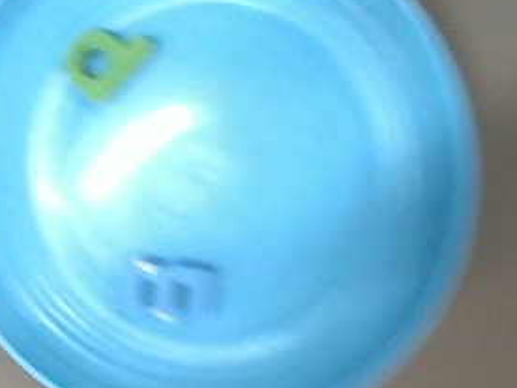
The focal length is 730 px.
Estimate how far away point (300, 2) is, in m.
0.267
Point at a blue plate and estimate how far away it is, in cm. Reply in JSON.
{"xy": [206, 165], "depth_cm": 28.6}
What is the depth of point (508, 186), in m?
0.288
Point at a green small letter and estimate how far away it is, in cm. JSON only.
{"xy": [100, 62], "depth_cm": 27.5}
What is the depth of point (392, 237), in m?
0.284
